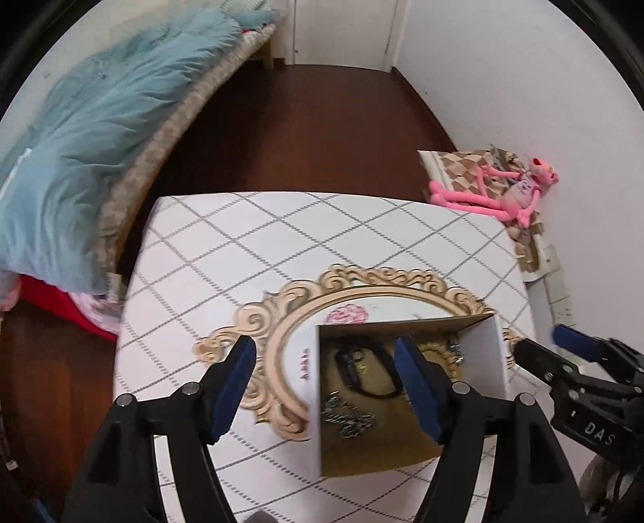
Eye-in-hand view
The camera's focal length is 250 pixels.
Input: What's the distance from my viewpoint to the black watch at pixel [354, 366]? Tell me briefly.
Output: The distance from the camera to the black watch at pixel [354, 366] is 9.3 inches.
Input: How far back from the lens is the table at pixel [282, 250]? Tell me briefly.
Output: Along the camera's viewing axis, the table at pixel [282, 250] is 11.5 inches out.
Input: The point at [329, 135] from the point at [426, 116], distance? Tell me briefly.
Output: Measured point to point, the point at [329, 135] and the point at [426, 116] are 29.0 inches apart.
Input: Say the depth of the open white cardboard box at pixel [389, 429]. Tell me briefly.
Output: The camera is separated from the open white cardboard box at pixel [389, 429] by 8.3 inches.
